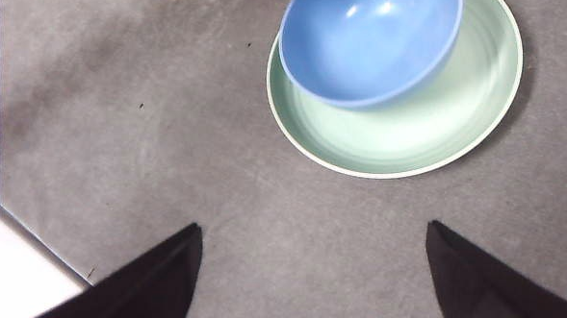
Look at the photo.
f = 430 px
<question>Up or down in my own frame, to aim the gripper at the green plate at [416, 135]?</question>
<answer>In the gripper's own frame, the vertical direction toward the green plate at [416, 135] is down.</answer>
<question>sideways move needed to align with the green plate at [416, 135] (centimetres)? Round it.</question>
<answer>8 cm right to line up with the green plate at [416, 135].</answer>
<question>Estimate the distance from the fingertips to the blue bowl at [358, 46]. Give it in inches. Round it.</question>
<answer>I estimate 11 in.</answer>
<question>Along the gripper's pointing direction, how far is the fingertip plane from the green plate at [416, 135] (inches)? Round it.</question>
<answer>Around 8 in forward.</answer>
